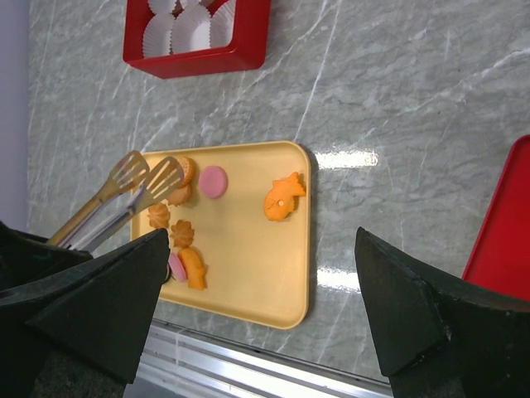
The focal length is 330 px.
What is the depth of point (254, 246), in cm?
41.2
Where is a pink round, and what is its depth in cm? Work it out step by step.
Location: (212, 178)
Opposite edges: (212, 166), (212, 198)
Size in the image = 198 - 166 = 32 px
Physical size ≈ 4.4 cm
Distance from the camera = focal length × physical size / size in the image = 330 × 4.4 / 32 = 45.4 cm
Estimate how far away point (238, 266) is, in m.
0.42
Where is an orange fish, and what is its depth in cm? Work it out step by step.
Location: (278, 203)
Opposite edges: (263, 206), (304, 189)
Size in the image = √((304 - 263)² + (206 - 189)²) = 44 px
Physical size ≈ 5.2 cm
Distance from the camera = focal length × physical size / size in the image = 330 × 5.2 / 44 = 39.0 cm
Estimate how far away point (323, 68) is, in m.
0.37
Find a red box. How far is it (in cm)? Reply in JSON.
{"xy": [243, 54], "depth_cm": 38.0}
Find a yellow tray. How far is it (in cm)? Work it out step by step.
Location: (254, 256)
Opposite edges: (226, 145), (240, 318)
Size in the image = √((240 - 226)² + (318 - 145)²) = 174 px
Physical size ≈ 22.5 cm
Distance from the camera = focal length × physical size / size in the image = 330 × 22.5 / 174 = 42.7 cm
